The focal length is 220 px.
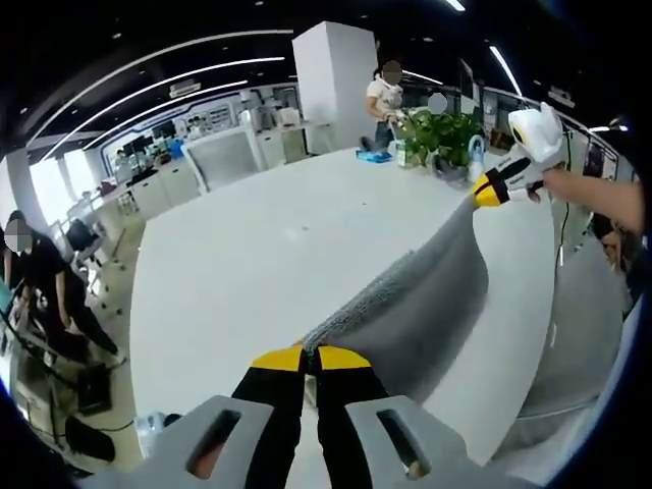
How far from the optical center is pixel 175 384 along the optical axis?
23.2 centimetres

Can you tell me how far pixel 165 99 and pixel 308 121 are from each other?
15.197 ft

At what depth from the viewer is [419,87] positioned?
4.265 meters

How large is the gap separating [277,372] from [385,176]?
838mm

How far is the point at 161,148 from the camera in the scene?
3846 mm

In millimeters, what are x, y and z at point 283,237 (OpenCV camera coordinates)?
(-83, -24, 517)

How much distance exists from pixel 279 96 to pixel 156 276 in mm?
6756

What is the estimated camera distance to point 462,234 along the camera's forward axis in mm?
225

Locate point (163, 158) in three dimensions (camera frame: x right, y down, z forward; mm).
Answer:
(-2226, -1285, 2323)

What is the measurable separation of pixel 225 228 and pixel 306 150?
3795 millimetres

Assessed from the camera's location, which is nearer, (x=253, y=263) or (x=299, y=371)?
(x=299, y=371)

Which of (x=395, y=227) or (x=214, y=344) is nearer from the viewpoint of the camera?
(x=214, y=344)

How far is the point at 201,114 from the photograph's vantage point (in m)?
4.580

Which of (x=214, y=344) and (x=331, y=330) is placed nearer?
(x=331, y=330)

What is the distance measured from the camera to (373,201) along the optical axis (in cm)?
62.8

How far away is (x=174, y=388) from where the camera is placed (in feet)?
0.741

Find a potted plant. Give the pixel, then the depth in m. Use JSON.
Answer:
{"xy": [440, 139], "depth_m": 0.688}

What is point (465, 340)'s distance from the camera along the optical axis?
0.826 ft

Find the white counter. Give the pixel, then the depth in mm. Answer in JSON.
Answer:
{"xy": [255, 254], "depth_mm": 478}
